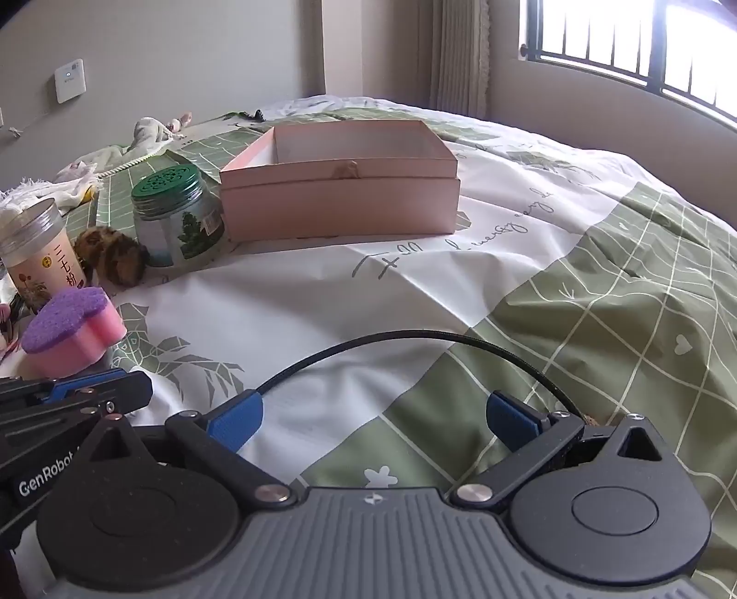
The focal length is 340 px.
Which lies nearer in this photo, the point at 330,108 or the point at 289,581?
the point at 289,581

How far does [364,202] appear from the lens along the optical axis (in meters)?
0.264

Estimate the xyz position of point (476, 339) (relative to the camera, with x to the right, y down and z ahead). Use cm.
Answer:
(5.3, 1.3, 16.9)

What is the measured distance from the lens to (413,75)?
1583 mm

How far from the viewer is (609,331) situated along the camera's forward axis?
0.179 m

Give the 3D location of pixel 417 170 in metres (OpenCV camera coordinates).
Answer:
(0.034, -0.113, 0.249)

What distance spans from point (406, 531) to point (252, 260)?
0.233 metres

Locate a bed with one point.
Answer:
[599, 295]

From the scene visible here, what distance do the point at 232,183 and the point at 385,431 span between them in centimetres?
22.2

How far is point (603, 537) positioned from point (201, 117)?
5.327 ft

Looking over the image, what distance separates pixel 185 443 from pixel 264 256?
0.635 feet

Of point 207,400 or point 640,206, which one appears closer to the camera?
point 207,400

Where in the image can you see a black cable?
[414, 334]

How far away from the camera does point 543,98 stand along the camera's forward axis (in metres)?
1.234

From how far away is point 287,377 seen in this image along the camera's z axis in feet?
0.566

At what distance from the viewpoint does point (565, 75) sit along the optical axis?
1.088m

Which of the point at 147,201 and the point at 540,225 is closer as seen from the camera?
the point at 147,201

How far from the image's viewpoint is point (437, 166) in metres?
0.247

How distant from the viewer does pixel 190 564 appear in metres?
0.034

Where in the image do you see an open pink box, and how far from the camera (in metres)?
(341,202), 0.264 metres
